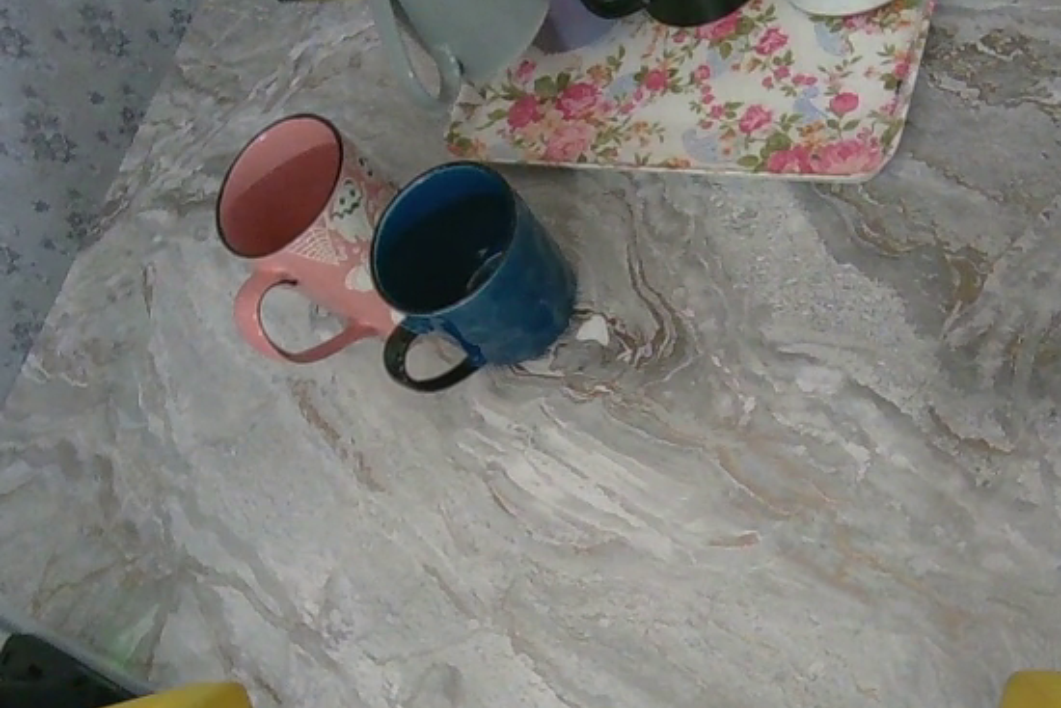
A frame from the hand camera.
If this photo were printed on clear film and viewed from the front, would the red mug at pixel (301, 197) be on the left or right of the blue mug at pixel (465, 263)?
left
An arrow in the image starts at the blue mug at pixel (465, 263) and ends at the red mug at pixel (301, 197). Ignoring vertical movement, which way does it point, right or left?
left
